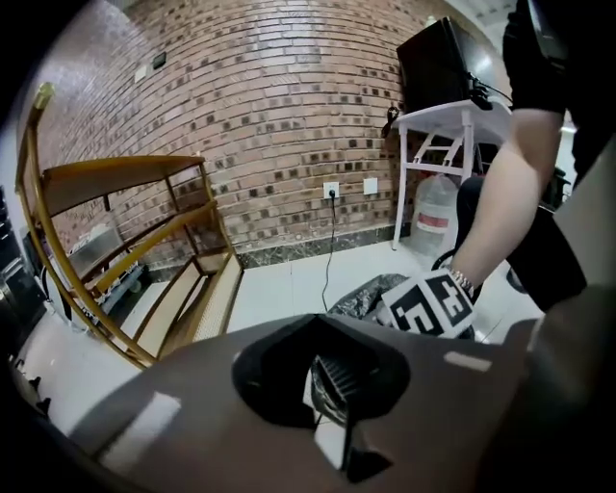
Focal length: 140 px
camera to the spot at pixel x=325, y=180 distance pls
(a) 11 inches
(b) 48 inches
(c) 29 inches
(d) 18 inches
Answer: c
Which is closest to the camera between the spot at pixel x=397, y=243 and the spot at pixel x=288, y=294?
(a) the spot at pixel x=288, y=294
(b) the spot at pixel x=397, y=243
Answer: a
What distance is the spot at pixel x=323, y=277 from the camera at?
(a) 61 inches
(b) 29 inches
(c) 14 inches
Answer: b
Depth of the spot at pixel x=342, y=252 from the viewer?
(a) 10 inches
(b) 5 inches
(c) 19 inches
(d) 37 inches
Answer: d
